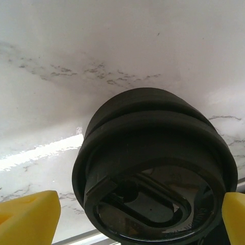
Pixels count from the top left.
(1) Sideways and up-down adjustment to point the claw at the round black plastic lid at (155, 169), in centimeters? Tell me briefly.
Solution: 1 cm to the right and 2 cm up, then it's aligned.
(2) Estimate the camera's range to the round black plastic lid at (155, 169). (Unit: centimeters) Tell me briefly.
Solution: 8 cm from the camera.
